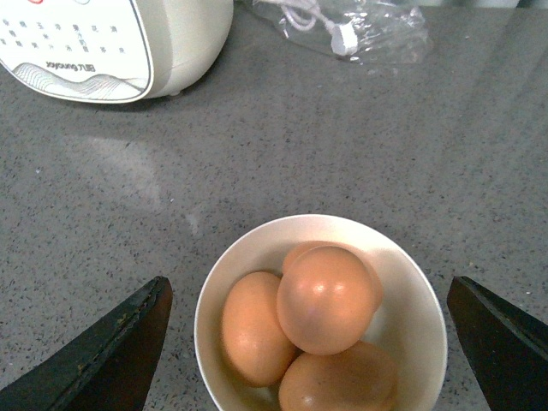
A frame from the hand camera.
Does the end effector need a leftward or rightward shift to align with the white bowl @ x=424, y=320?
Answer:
Right.
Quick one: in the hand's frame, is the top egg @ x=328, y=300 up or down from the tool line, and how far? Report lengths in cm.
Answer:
Down 2.7 cm.
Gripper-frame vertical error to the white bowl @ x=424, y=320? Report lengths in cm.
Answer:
Down 5.9 cm.
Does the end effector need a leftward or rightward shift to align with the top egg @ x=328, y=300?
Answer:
Right.
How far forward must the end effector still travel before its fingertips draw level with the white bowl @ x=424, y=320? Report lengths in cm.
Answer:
4.0 cm.
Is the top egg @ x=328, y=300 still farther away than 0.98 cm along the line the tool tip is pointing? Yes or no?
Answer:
Yes.
